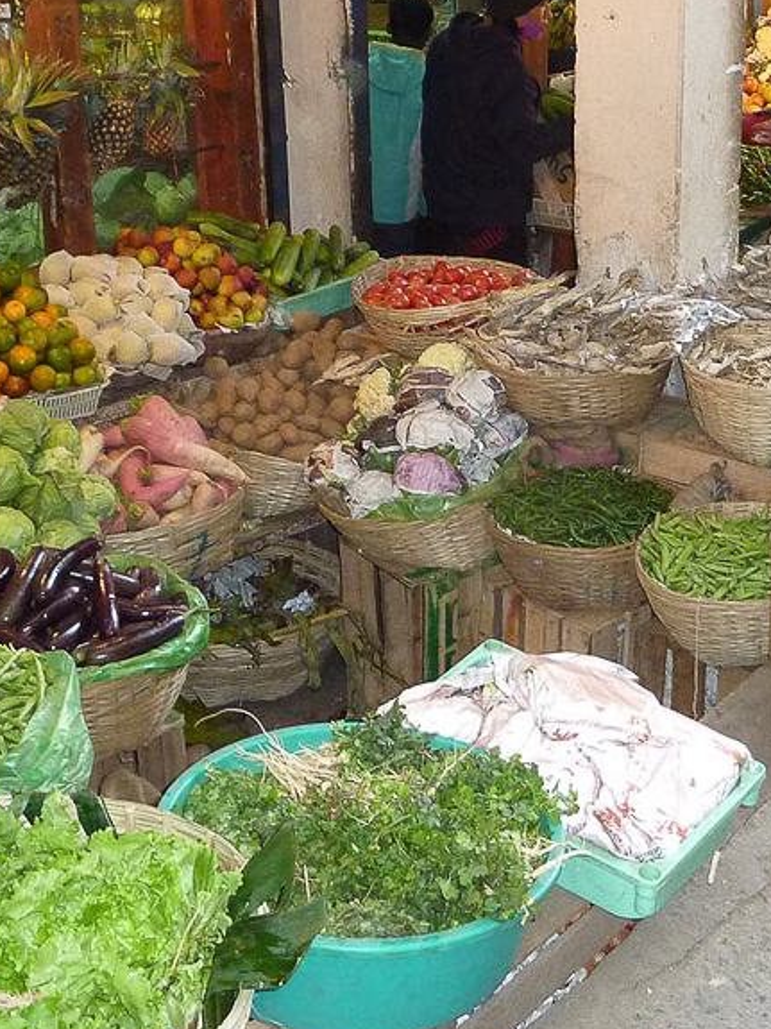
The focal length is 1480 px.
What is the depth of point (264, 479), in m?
5.387
